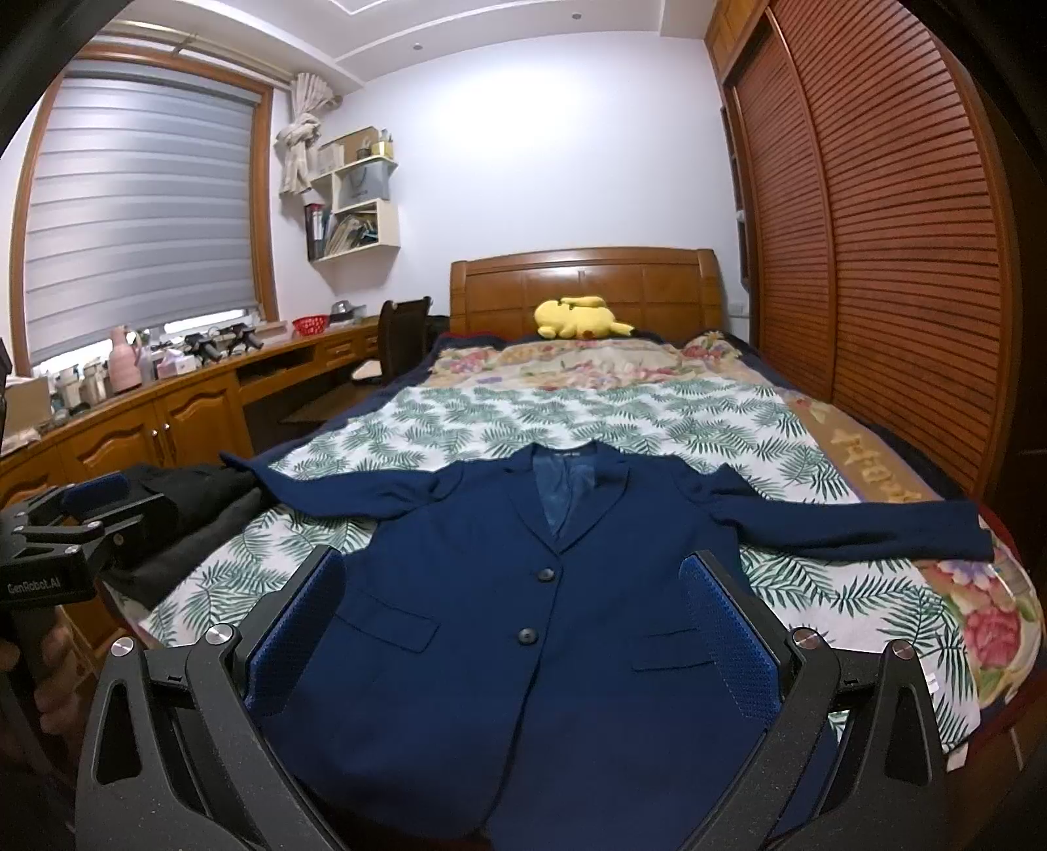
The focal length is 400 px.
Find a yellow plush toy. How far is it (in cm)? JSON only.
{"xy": [583, 317], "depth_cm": 182.2}
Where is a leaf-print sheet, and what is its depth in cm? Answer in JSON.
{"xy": [710, 421], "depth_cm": 82.1}
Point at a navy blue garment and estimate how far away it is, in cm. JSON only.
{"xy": [503, 675], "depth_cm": 29.4}
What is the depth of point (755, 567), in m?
0.40
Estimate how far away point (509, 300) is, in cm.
206.0
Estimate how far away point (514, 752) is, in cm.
22.5
